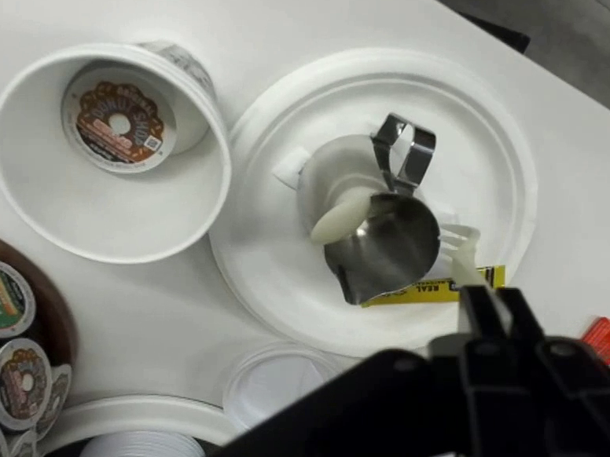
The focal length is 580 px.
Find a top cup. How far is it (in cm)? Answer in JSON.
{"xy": [73, 204], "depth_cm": 26.0}
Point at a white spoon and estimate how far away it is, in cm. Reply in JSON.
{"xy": [340, 220], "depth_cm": 27.0}
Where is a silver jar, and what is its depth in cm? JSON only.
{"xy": [388, 247], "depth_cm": 31.7}
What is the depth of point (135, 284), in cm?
39.7
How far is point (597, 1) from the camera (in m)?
1.210
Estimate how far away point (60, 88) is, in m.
0.246
